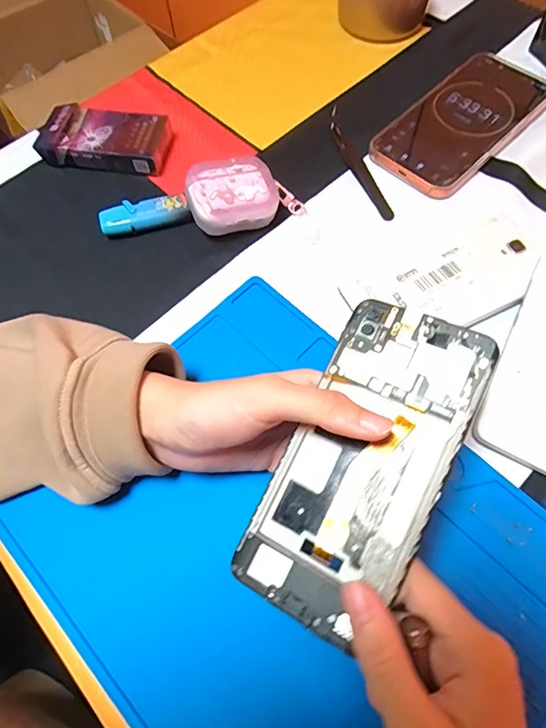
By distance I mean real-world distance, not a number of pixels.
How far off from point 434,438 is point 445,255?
17.6 centimetres

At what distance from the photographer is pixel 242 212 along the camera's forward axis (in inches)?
13.36

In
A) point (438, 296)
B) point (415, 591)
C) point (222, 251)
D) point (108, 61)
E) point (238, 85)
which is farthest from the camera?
point (108, 61)

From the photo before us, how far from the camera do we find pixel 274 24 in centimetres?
46.9

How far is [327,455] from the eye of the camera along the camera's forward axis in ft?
0.731

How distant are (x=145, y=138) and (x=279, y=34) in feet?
0.659

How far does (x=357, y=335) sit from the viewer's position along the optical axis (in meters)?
0.235

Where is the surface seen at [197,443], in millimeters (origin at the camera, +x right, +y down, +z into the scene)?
(-37, 39, 227)

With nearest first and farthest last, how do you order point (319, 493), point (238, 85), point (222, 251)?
point (319, 493), point (222, 251), point (238, 85)

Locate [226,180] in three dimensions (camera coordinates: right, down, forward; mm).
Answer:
(-34, -134, 342)

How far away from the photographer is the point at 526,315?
305mm

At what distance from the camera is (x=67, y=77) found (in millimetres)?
763

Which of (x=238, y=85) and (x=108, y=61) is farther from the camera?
(x=108, y=61)

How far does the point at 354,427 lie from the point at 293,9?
0.476 metres

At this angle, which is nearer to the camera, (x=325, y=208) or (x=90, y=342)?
(x=90, y=342)

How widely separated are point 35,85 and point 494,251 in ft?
2.528

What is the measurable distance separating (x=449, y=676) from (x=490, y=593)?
0.282 feet

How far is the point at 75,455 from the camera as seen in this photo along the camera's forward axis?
0.242 metres

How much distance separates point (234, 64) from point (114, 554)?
0.452m

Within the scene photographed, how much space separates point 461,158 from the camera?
14.74 inches

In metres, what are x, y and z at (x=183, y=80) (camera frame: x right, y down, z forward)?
(-0.087, -0.275, 0.452)

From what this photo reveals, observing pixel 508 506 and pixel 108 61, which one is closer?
pixel 508 506

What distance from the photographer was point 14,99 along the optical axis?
752 mm
